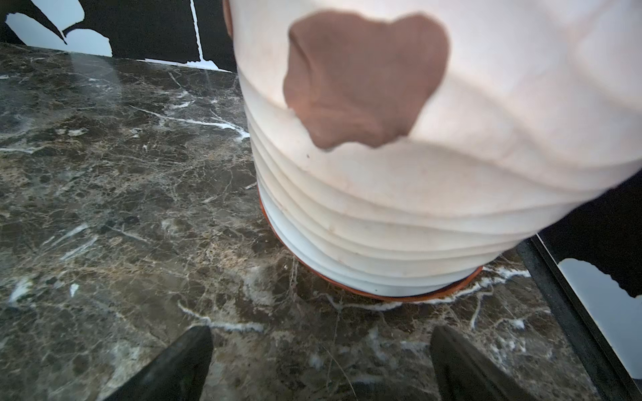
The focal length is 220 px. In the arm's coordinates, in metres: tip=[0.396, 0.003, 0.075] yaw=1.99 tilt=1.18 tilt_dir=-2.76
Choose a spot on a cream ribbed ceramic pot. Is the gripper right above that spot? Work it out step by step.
Cream ribbed ceramic pot: pixel (520, 138)
Spot straight below the gripper: (309, 361)
Error right in the picture ≈ 0.044 m
Error up in the picture ≈ 0.027 m
Picture right, in the arm's axes = (cos(yaw), sin(yaw)) = (cos(1.99), sin(1.99)) = (-0.407, 0.913)
Picture up, in the arm's axes = (-sin(yaw), cos(yaw)) = (-0.913, -0.407)
Move = error right × picture right + error up × picture up = 0.044 × (-0.407, 0.913) + 0.027 × (-0.913, -0.407) = (-0.043, 0.029) m
Goal = tip + move = (0.396, 0.003) + (-0.043, 0.029) = (0.353, 0.032) m
Distance to move = √((-0.043)² + 0.029²) = 0.052 m
Lined up (within 0.02 m)? 0.052 ≥ 0.02, so no
